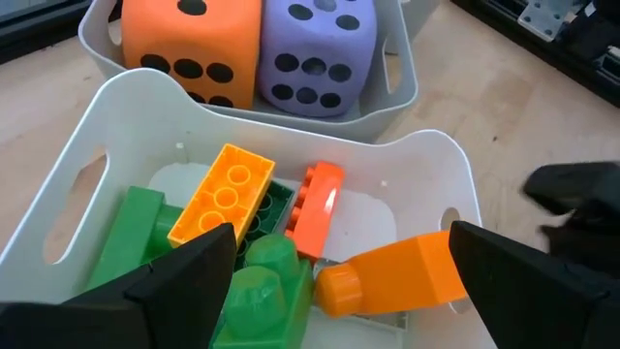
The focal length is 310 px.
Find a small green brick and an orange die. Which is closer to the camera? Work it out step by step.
Small green brick: at (274, 204), depth ≈ 19.9 cm
Orange die: at (190, 38), depth ≈ 17.8 cm
Depths: 17.8 < 19.9
Answer: orange die
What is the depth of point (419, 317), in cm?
19.7
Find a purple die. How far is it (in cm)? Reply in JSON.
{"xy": [320, 32], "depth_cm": 20.3}
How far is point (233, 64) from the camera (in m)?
0.192
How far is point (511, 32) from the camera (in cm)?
40.4
